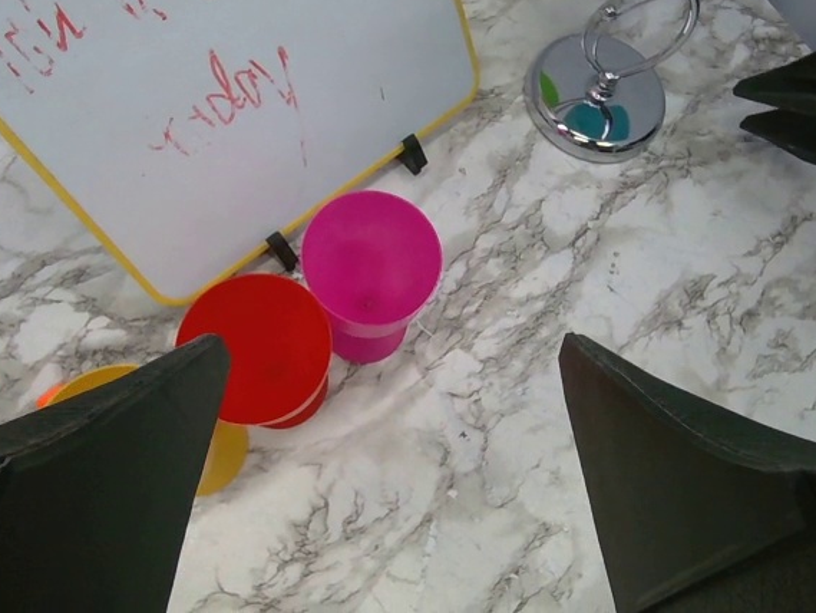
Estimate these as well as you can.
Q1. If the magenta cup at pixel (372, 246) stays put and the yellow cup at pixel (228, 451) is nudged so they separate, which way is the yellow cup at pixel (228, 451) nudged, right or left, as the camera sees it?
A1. left

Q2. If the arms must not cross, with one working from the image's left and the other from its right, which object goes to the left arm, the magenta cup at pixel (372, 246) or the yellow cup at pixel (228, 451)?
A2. the yellow cup

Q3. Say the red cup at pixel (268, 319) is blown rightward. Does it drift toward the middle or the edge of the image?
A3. the middle

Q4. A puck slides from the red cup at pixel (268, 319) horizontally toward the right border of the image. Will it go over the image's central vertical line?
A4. yes

